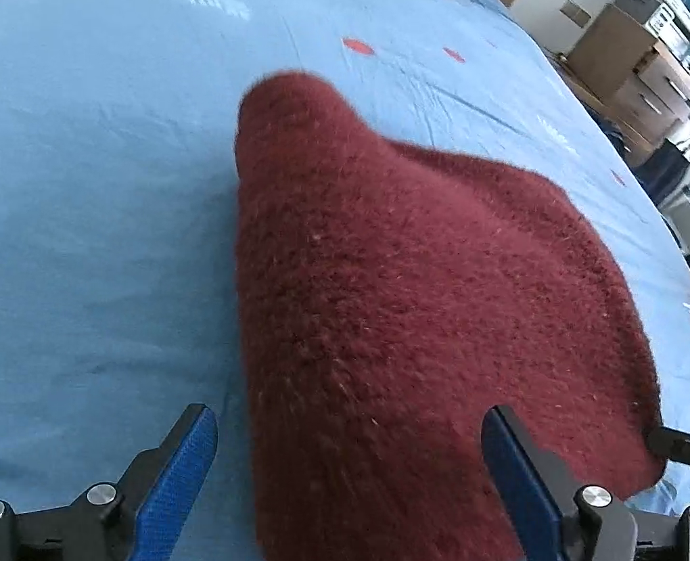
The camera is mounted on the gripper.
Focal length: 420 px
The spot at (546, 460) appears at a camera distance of 9 cm.
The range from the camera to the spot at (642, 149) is 166 cm.
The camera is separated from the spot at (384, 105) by 46 cm.
